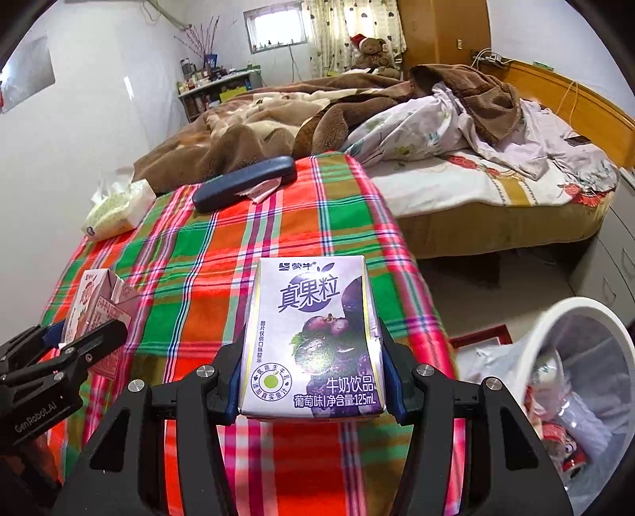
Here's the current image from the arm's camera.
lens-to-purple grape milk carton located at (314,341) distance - 8.5 centimeters.
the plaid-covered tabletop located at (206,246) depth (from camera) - 25.6 centimeters.
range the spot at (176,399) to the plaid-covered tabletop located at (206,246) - 21.7 centimeters.
